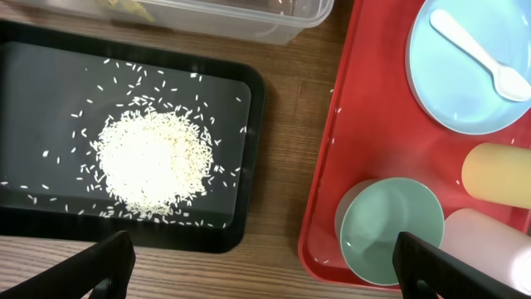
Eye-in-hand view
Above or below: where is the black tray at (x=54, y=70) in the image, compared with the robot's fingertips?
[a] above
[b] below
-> a
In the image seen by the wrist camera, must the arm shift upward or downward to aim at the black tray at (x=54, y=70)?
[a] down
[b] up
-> b
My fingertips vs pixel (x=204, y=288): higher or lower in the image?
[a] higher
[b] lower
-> a
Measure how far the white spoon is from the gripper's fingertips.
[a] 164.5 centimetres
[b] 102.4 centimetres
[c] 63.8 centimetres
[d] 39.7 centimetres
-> d
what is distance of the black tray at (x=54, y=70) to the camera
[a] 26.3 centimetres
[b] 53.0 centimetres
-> a
